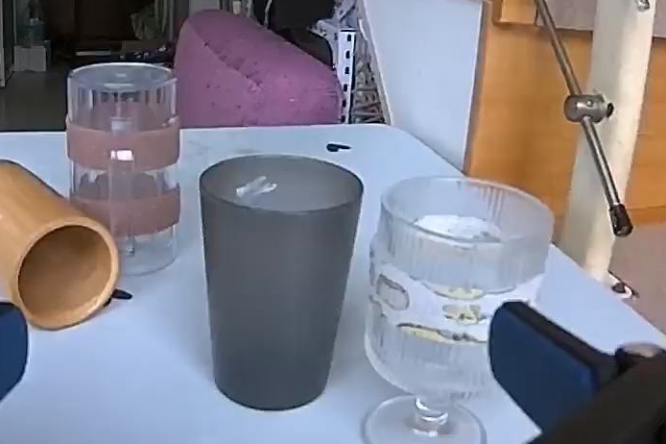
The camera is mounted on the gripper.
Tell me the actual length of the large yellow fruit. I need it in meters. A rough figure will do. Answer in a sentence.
I can't tell, because I don't see any large yellow fruit.
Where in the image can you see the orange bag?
I'd need a view that shows the orange bag, and this one doesn't.
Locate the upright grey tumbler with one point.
(278, 282)
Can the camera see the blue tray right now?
No.
